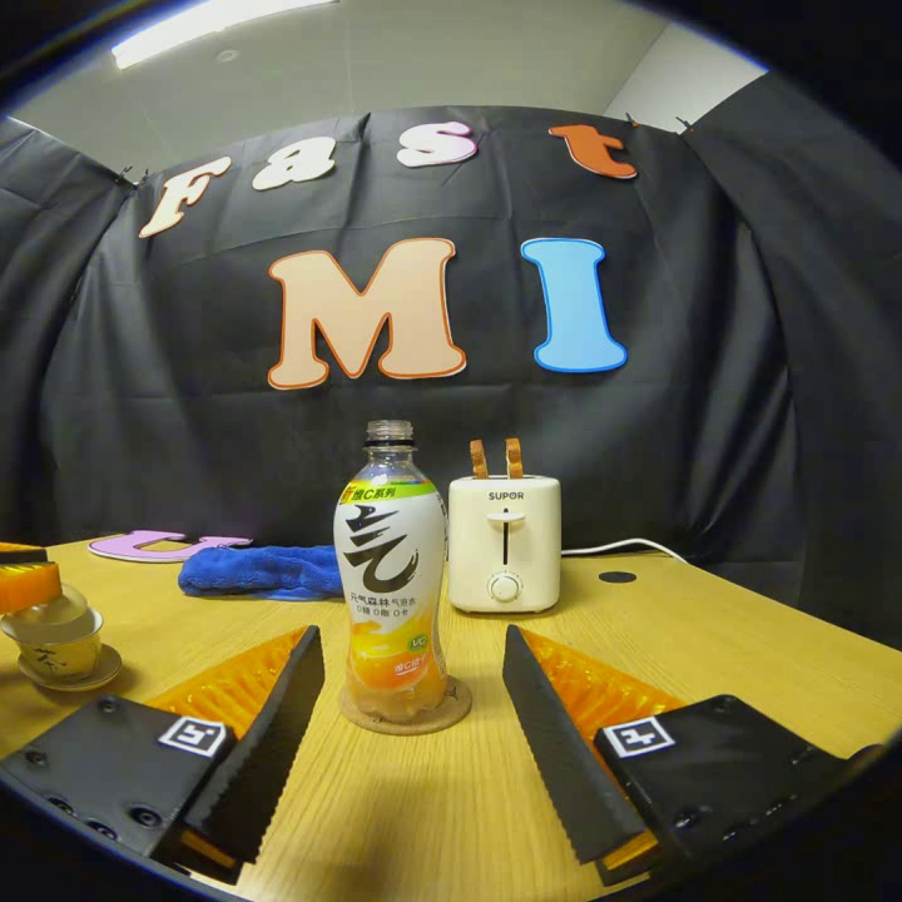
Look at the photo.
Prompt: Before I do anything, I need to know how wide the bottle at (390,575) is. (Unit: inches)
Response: 2.2 in

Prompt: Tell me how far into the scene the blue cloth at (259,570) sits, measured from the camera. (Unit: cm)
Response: 46.7 cm

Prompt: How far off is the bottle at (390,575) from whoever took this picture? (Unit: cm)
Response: 19.9 cm

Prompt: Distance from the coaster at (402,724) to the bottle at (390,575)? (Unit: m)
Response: 0.133 m

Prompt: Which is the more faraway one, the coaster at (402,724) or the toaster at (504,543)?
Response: the toaster

